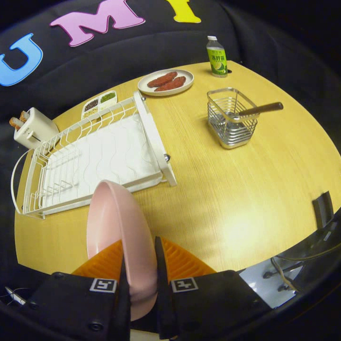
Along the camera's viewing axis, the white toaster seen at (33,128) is 35.4 centimetres out.
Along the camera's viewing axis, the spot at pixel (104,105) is 47.7 centimetres out.
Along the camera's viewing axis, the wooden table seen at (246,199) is 25.5 centimetres out.
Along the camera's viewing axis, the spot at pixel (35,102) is 46.9 centimetres out.
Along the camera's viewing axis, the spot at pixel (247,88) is 41.2 centimetres out.
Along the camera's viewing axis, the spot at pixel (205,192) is 28.2 centimetres out.
